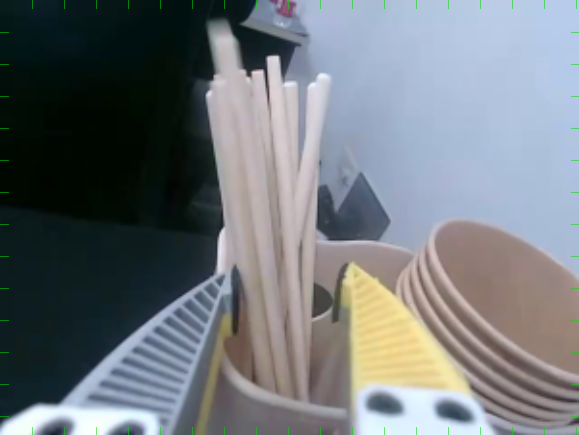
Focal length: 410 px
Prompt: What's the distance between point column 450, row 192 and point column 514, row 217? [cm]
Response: 14.5 cm

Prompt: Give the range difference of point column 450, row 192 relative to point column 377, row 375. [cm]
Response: 74.5 cm

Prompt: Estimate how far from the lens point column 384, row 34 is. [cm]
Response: 104.4 cm

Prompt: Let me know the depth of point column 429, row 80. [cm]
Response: 89.9 cm

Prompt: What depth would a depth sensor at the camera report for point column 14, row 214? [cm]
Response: 31.8 cm

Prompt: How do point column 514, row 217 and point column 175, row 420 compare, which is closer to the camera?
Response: point column 175, row 420

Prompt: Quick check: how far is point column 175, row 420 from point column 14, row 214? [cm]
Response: 30.7 cm

